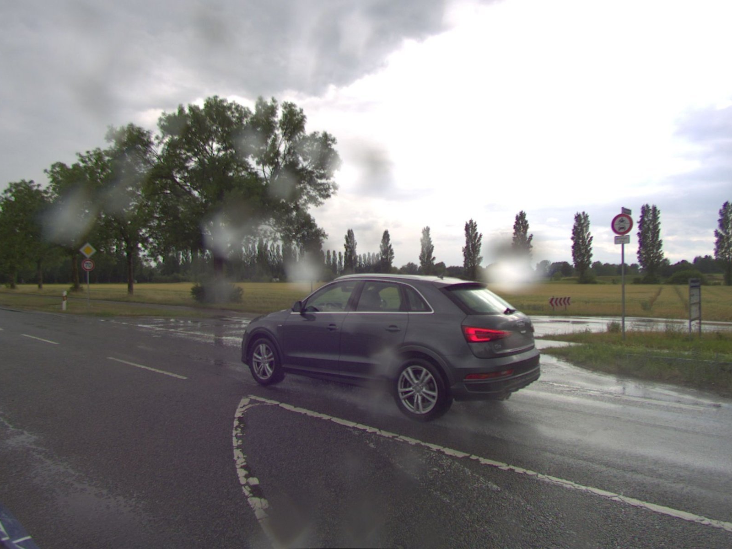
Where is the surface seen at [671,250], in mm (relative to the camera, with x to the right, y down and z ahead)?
(8117, -607, 12517)

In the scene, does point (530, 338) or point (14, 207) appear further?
point (14, 207)

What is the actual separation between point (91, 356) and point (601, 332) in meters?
8.78

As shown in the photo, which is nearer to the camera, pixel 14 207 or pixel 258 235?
pixel 258 235

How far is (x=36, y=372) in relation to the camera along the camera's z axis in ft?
23.0

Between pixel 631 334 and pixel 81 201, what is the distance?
132 ft

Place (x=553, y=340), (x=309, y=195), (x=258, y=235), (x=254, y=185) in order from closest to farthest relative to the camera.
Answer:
1. (x=553, y=340)
2. (x=254, y=185)
3. (x=309, y=195)
4. (x=258, y=235)

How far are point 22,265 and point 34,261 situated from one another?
10522 mm

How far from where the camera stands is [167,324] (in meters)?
17.0

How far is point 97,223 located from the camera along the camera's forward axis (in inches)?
1533

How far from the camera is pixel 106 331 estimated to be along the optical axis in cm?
1369

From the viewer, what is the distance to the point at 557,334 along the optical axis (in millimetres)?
4003

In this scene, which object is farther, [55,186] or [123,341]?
[55,186]

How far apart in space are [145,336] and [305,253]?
14.4m

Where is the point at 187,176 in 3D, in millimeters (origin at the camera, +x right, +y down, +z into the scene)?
(-10914, -5850, 27495)

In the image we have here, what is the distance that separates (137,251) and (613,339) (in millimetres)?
36954

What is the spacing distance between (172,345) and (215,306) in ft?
53.6

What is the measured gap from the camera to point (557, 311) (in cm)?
415

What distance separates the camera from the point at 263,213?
2659cm

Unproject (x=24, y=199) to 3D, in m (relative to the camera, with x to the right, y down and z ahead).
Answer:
(-31.54, -6.77, 40.80)

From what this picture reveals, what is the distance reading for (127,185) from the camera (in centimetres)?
2383

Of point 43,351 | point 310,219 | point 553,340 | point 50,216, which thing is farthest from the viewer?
point 50,216

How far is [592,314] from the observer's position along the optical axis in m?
3.98
